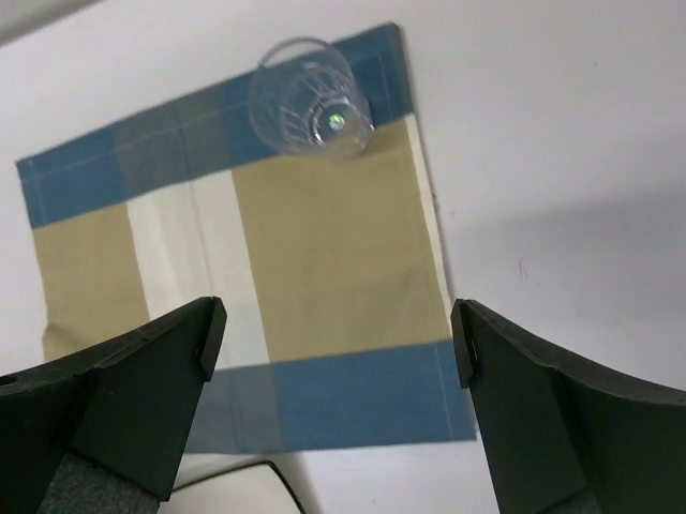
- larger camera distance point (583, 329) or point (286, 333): Point (286, 333)
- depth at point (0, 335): 53 centimetres
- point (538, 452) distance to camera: 9 centimetres
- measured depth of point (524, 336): 11 centimetres
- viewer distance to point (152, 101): 44 centimetres
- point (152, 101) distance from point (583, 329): 47 centimetres
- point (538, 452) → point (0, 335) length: 66 centimetres
